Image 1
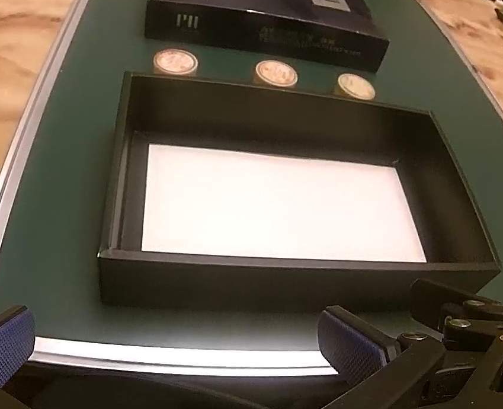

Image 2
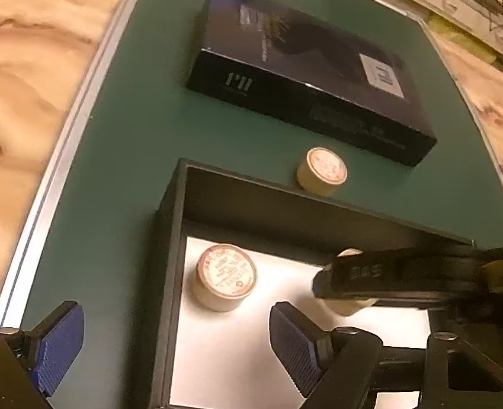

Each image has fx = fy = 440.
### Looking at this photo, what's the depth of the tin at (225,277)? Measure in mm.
roughly 283 mm

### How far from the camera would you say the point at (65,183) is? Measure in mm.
roughly 305 mm

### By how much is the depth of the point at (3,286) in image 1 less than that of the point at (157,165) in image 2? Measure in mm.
102 mm

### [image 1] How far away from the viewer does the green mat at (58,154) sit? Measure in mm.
roughly 328 mm

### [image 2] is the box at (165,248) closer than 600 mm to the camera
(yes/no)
yes

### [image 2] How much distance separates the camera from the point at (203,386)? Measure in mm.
roughly 260 mm

